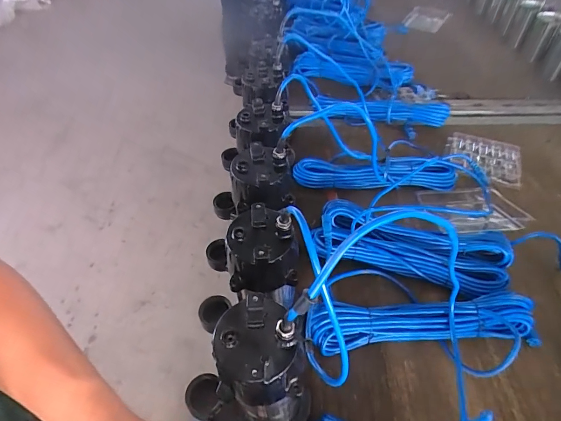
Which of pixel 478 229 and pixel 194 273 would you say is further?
pixel 194 273

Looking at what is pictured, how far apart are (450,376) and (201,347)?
43.78 inches

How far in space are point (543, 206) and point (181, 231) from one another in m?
1.435

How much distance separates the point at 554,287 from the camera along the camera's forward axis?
0.650m

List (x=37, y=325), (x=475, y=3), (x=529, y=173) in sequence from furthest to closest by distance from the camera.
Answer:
(x=475, y=3) > (x=529, y=173) > (x=37, y=325)

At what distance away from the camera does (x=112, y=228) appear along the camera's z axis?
181.6 centimetres

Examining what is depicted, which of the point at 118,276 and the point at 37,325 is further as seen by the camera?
the point at 118,276

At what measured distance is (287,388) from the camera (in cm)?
35.9

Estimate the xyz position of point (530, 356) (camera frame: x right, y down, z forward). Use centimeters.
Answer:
(40.8, 23.7, 58.0)

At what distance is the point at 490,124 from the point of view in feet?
3.392

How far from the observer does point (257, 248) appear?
0.414 metres

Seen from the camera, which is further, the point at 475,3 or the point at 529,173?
the point at 475,3

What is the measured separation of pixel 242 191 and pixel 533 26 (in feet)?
4.738

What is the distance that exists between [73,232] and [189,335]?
2.917 ft

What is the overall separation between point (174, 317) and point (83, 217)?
2.910ft

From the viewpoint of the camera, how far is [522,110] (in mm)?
1045

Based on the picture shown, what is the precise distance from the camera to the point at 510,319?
0.556m

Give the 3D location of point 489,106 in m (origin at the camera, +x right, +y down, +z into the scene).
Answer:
(0.625, -0.311, 1.067)

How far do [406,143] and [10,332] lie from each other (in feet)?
2.716

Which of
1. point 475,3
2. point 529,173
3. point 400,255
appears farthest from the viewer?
point 475,3

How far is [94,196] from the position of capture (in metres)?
1.974

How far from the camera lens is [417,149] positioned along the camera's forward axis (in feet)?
2.827

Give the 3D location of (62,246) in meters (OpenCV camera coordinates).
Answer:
(-1.063, 0.176, 1.734)
